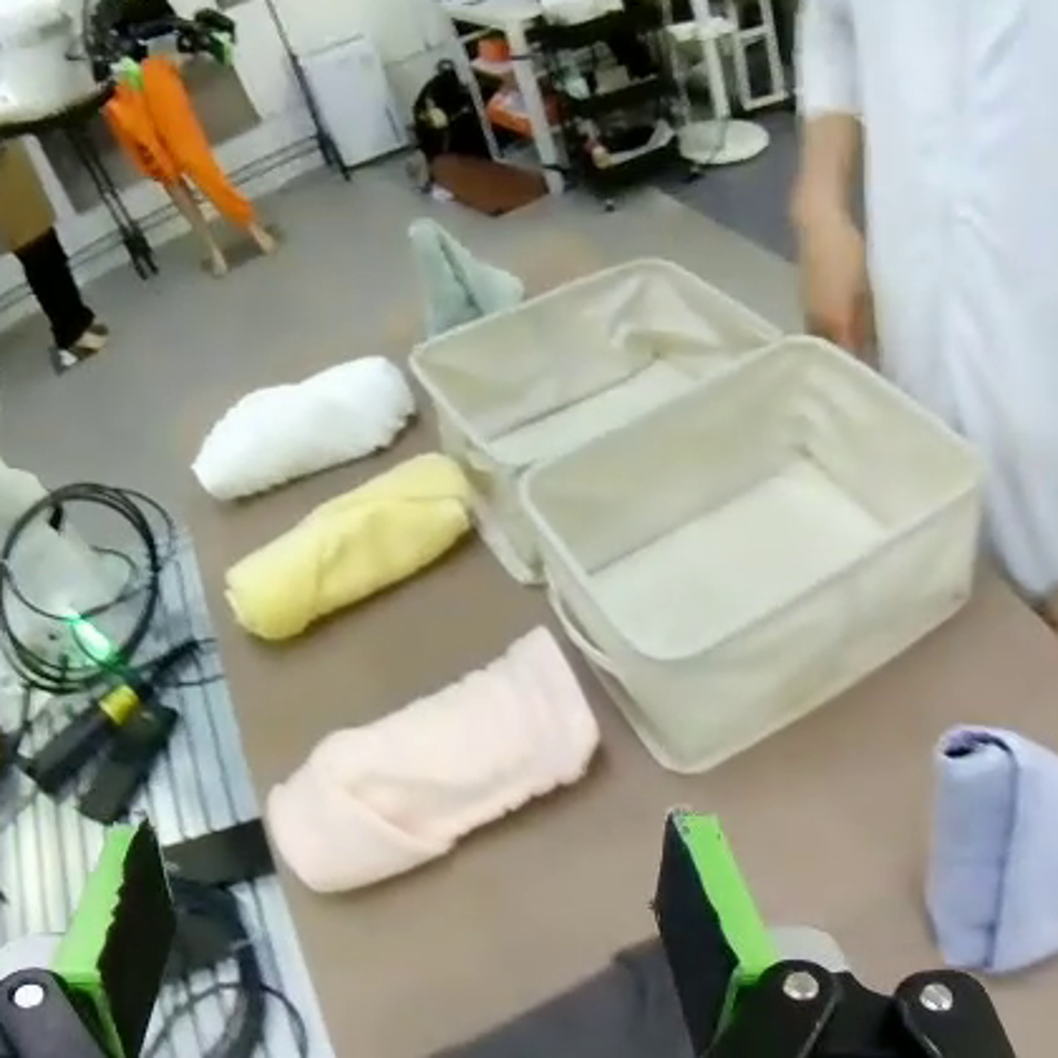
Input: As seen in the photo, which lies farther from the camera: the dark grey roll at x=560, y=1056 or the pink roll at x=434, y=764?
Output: The pink roll is the more distant one.
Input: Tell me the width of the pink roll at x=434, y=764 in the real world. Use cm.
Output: 9.9 cm, roughly.
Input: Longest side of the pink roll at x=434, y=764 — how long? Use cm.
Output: My estimate is 23.6 cm.
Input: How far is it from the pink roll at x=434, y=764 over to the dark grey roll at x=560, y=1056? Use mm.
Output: My estimate is 215 mm.
